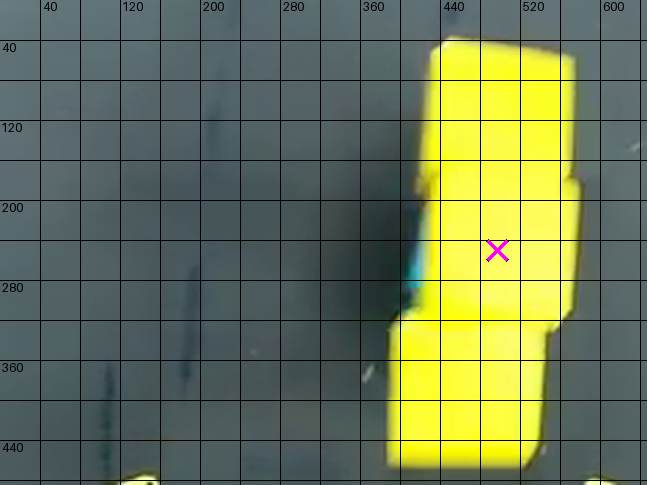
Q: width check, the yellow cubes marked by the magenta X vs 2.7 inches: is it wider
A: No
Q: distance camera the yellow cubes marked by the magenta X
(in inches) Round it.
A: 5
